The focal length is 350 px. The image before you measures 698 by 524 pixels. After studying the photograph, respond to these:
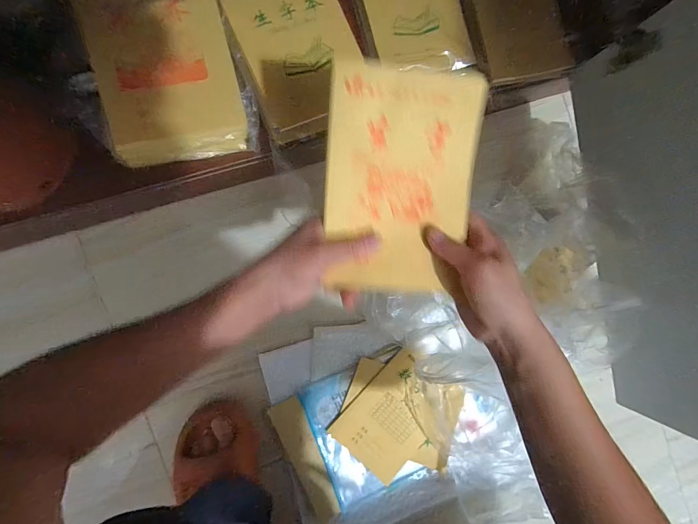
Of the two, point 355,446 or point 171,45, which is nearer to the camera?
point 171,45

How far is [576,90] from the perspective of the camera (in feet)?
1.58

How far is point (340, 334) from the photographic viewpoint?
53.2 centimetres

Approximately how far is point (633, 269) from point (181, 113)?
562 mm

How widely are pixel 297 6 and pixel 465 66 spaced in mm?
219

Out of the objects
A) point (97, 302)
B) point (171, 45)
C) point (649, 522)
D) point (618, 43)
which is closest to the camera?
point (649, 522)

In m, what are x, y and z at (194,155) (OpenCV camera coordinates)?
(-0.179, -0.124, 0.409)

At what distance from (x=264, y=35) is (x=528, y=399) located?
1.513ft

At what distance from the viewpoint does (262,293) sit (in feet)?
0.97

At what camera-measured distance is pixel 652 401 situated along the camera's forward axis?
45.1 cm

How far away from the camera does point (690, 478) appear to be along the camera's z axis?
0.64 m

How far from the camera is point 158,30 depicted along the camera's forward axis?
1.190ft

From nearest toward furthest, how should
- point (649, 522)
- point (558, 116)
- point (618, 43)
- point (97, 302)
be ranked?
1. point (649, 522)
2. point (618, 43)
3. point (97, 302)
4. point (558, 116)

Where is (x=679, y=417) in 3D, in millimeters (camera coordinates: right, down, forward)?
(411, 193, 423)

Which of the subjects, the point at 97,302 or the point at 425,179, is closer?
the point at 425,179

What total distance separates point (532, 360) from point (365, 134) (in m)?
0.22

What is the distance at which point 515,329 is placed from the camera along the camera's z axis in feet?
0.90

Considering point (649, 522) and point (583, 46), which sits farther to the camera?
point (583, 46)

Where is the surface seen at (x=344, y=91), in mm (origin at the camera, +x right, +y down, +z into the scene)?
(-3, -132, 266)

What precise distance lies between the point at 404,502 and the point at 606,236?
0.49 metres

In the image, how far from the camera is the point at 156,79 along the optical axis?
14.26 inches

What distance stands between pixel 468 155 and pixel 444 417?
42.2 cm

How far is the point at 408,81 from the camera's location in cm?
27.5
